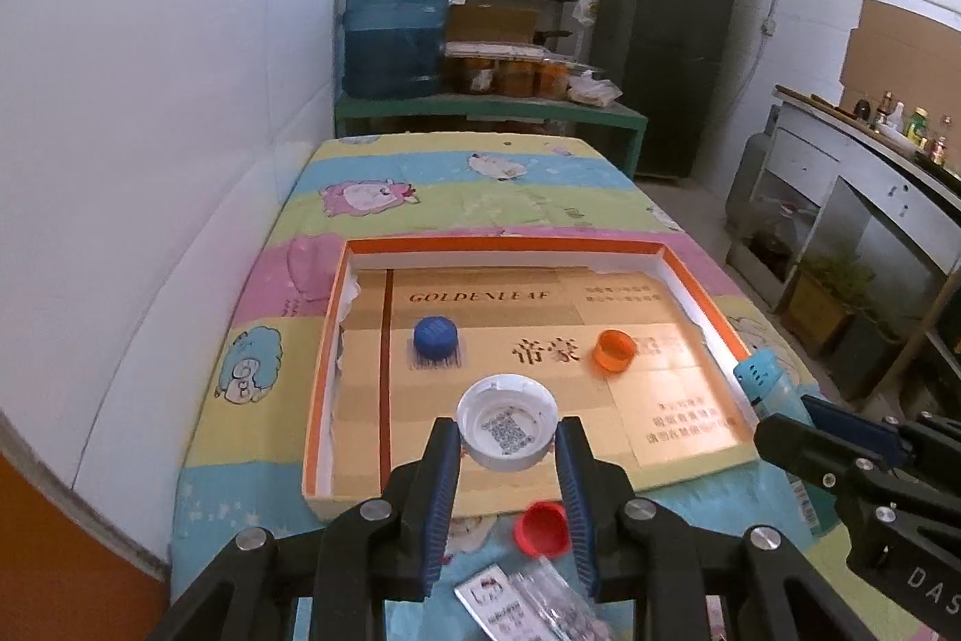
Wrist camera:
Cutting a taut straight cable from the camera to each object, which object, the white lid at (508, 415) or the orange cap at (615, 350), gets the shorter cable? The white lid.
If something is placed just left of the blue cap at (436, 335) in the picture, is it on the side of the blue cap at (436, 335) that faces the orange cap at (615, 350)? No.
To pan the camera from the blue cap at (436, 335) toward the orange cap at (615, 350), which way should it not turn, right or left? Left.
